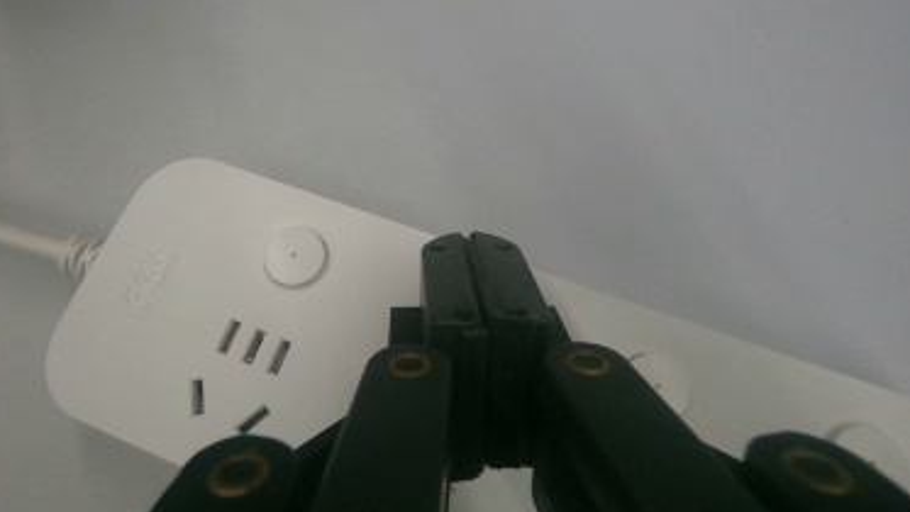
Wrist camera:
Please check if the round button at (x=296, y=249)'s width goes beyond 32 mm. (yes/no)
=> no
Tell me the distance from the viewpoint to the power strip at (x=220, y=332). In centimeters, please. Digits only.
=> 12.2
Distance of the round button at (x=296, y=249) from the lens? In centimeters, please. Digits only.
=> 12.6
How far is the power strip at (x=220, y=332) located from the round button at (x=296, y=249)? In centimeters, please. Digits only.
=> 2.6
